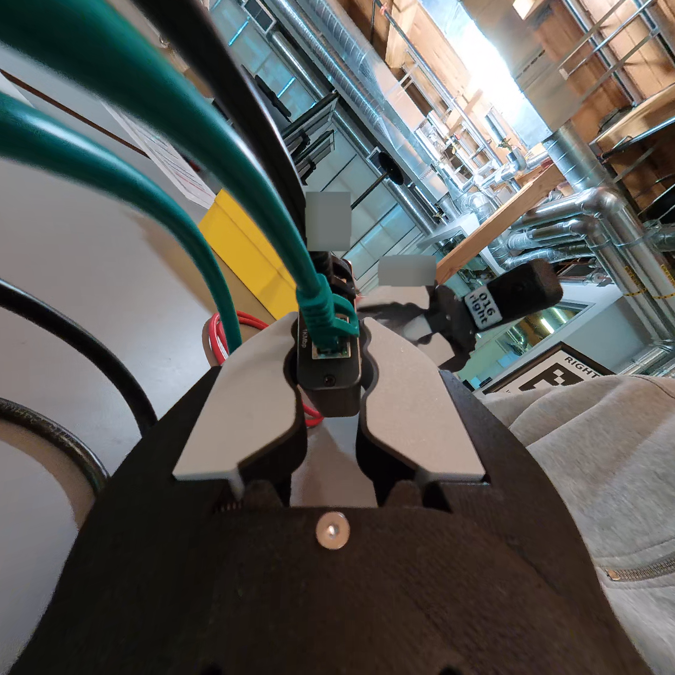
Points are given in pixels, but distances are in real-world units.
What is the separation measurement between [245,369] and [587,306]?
12.623 feet

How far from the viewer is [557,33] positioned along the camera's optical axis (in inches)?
93.54

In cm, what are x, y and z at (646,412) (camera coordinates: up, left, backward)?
(-8.1, -33.3, -30.5)

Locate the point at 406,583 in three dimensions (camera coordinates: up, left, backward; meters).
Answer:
(-0.038, -0.011, -0.044)

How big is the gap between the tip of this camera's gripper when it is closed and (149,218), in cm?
29.9

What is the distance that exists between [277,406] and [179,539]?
36mm

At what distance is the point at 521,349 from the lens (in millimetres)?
4520

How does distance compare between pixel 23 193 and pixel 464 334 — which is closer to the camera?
pixel 23 193

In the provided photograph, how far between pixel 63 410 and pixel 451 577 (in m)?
0.154

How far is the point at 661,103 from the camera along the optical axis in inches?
75.33

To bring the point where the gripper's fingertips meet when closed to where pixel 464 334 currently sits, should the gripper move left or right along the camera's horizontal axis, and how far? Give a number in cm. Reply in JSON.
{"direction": "right", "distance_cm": 12.8}

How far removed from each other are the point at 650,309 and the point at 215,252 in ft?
11.168

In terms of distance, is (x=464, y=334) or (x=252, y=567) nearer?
(x=252, y=567)

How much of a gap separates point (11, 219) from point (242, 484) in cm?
22.7

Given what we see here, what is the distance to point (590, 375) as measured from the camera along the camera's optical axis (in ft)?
2.722

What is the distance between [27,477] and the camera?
97mm

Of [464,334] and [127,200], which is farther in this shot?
[464,334]

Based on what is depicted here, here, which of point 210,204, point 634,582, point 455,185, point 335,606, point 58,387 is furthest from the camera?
point 455,185

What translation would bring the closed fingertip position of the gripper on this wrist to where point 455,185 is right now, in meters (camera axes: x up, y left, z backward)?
(2.235, -1.744, -4.027)

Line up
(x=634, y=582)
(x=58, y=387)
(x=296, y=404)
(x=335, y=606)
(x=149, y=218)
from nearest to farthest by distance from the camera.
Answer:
(x=335, y=606)
(x=296, y=404)
(x=58, y=387)
(x=634, y=582)
(x=149, y=218)

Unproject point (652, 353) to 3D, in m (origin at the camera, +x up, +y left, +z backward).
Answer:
(-0.142, -2.797, -2.513)

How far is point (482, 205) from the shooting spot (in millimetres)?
3711

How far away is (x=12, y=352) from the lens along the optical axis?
0.120m

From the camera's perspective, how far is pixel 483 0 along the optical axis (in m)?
1.955

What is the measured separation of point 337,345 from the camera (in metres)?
0.100

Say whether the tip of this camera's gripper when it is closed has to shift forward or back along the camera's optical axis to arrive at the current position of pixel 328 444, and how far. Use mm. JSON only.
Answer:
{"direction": "forward", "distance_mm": 132}

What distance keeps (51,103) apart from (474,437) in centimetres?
53.2
